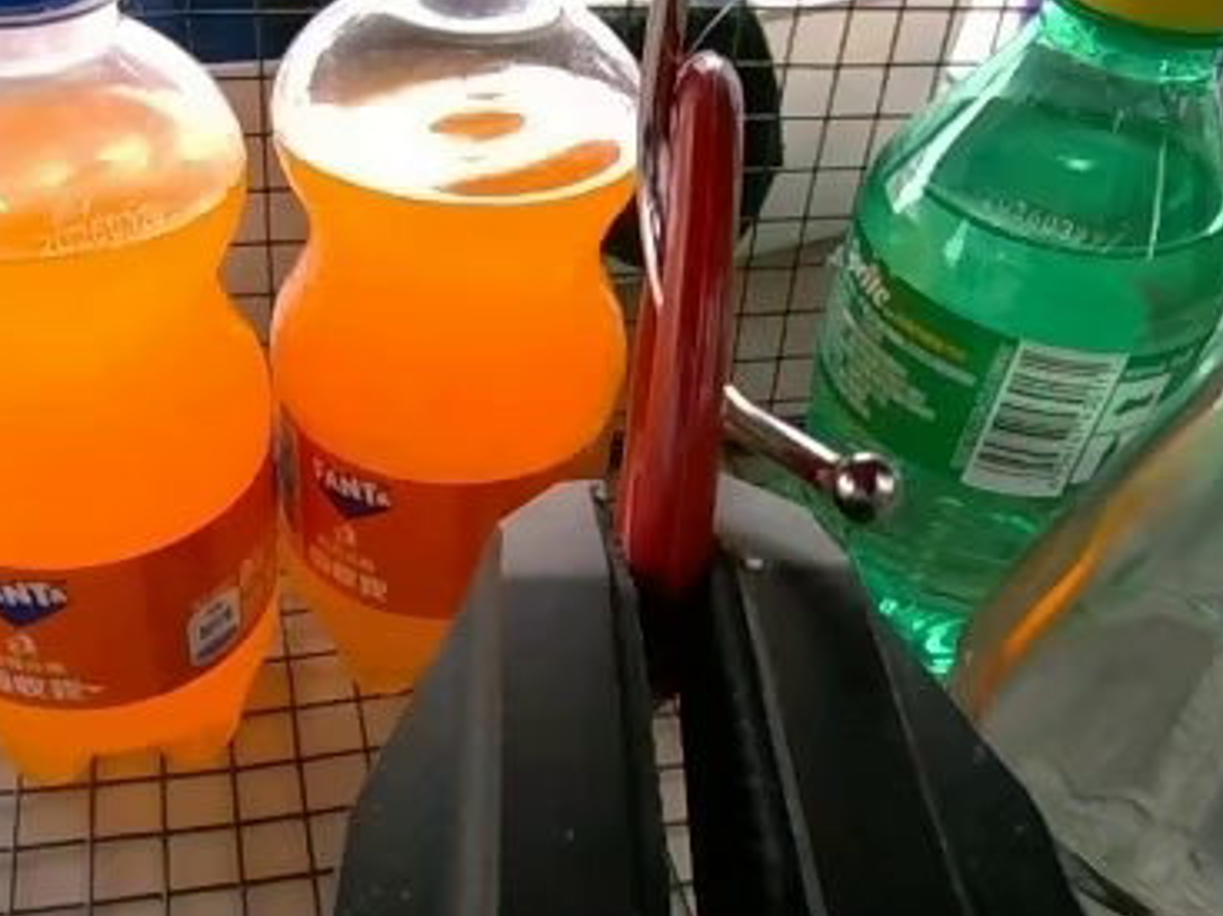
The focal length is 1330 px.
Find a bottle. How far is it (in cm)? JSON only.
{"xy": [458, 108], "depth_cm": 19.8}
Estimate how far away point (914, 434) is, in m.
0.225
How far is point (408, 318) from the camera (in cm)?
21.3
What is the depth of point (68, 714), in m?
0.229
